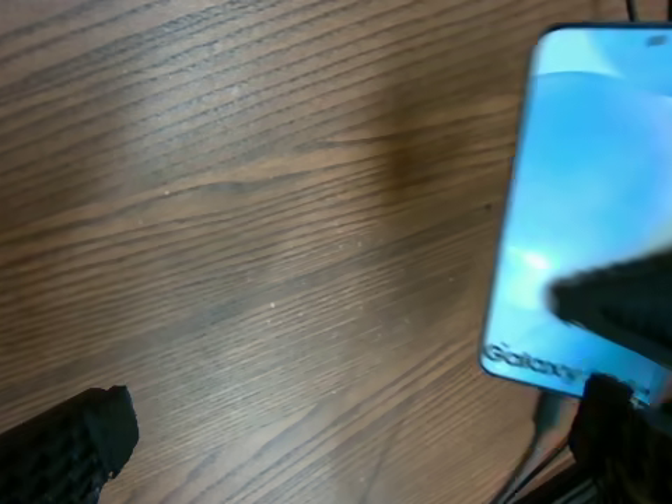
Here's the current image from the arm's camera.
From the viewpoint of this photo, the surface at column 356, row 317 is 0.297 m away.
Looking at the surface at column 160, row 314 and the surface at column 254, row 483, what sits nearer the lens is the surface at column 160, row 314.
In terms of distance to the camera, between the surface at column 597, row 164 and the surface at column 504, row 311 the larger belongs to the surface at column 504, row 311.
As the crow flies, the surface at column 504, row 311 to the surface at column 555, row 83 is 0.095 m.
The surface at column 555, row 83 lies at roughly 0.160 m from the camera.
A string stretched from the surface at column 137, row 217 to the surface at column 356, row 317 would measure 0.145 m.
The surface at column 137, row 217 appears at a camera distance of 0.227 m.
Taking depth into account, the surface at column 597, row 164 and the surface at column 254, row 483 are 0.273 m apart.
